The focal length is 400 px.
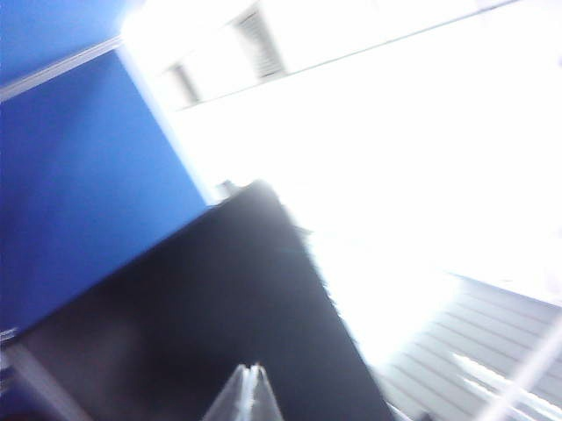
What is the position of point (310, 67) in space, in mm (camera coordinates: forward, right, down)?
(2512, 138, -905)

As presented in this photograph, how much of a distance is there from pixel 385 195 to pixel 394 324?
797 mm

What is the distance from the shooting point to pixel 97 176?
1.820 ft

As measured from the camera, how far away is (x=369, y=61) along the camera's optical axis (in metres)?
2.18

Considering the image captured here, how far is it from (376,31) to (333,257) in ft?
4.98

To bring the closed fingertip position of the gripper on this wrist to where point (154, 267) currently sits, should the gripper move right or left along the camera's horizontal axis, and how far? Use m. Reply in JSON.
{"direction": "left", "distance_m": 0.148}

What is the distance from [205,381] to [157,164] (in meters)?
0.31

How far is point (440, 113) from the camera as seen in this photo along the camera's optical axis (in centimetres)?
197.5

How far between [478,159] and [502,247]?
1.523 ft

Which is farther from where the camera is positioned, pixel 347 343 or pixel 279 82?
pixel 279 82

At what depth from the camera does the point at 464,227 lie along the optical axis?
6.948ft

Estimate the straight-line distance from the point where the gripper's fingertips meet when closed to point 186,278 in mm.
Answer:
414

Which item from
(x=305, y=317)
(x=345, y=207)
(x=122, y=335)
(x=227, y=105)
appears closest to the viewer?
(x=122, y=335)

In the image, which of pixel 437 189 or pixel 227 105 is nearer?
pixel 437 189

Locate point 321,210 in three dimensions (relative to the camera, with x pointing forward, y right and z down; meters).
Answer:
(3.030, 0.254, -0.005)

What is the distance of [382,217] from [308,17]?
130.8 centimetres

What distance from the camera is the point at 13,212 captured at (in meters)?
0.52

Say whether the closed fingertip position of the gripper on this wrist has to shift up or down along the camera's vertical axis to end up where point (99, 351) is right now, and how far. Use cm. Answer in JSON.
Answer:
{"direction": "down", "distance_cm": 12.4}

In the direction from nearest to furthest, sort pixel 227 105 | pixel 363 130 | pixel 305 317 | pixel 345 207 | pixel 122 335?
pixel 122 335, pixel 305 317, pixel 363 130, pixel 345 207, pixel 227 105

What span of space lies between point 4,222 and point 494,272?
2.14 meters

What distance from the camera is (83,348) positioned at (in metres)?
0.46

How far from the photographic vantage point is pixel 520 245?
1.91 metres

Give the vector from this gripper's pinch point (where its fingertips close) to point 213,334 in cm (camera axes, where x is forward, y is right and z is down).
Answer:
(42.7, -8.8, 12.3)

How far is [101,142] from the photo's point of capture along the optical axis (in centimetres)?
54.6

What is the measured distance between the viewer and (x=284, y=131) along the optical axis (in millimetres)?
3007

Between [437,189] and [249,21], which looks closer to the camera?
[437,189]

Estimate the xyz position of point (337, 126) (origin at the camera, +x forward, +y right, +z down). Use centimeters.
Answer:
(257.1, 31.7, -54.9)
